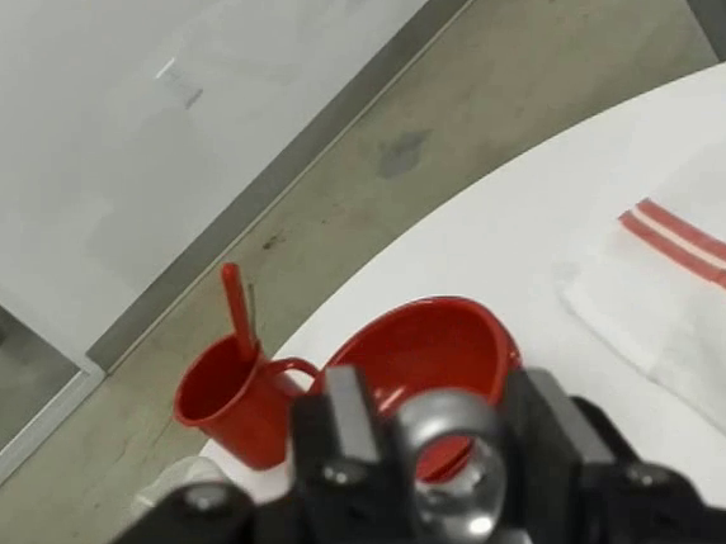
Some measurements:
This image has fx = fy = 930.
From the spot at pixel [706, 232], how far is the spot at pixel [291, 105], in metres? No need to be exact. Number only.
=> 2.35
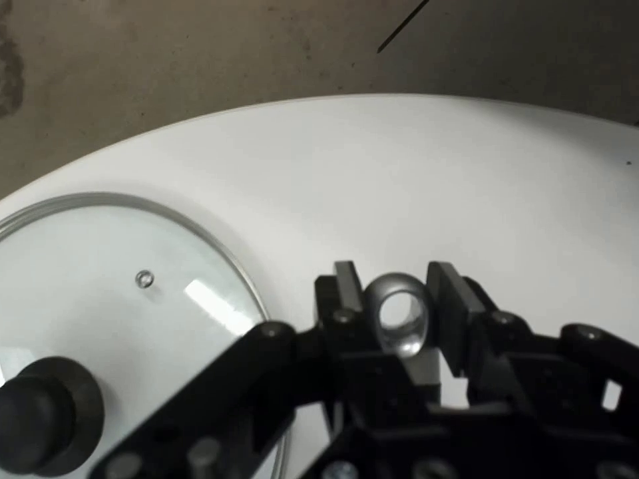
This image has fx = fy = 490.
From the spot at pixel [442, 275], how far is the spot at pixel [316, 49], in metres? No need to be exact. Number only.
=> 1.07
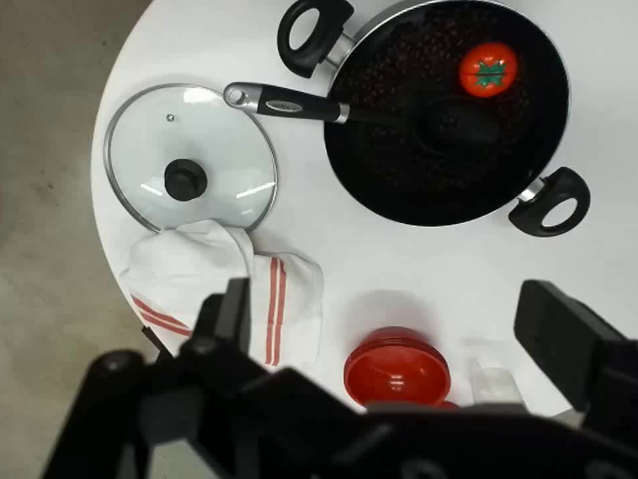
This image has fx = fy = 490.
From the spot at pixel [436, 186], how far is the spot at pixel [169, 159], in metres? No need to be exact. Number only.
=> 0.37
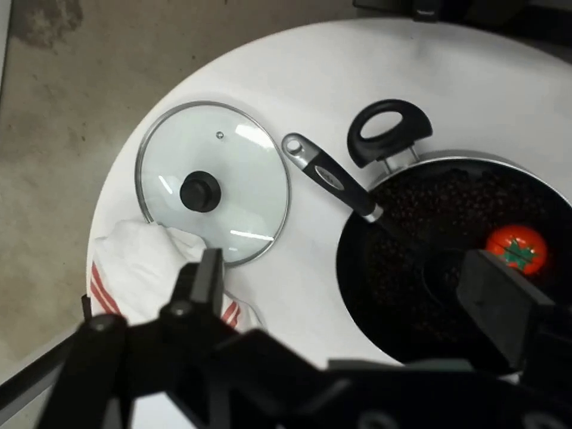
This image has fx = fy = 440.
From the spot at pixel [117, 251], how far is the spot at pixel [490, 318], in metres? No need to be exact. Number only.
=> 0.61
